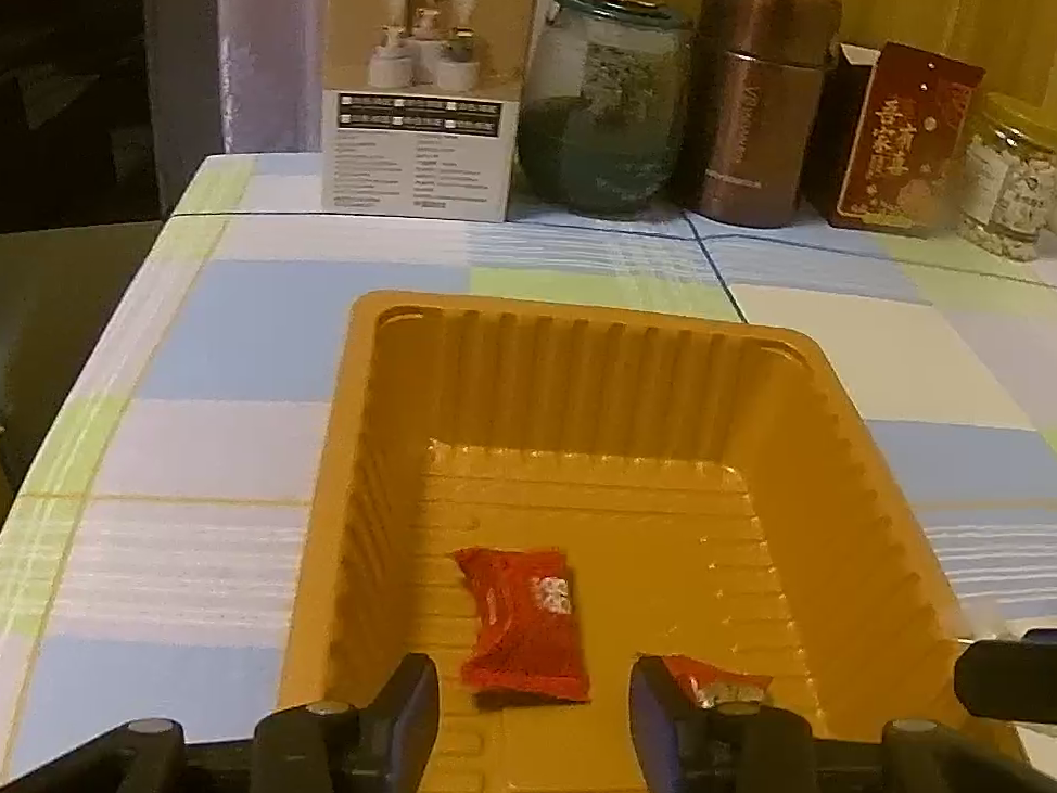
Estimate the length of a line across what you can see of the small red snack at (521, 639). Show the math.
True size ≈ 5.2 cm
Endpoints: (516, 551), (525, 692)
Size in the image = √((525 − 516)² + (692 − 551)²) = 141 px
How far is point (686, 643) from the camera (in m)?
0.304
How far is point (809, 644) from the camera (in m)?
0.305
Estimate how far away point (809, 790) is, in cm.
7.9
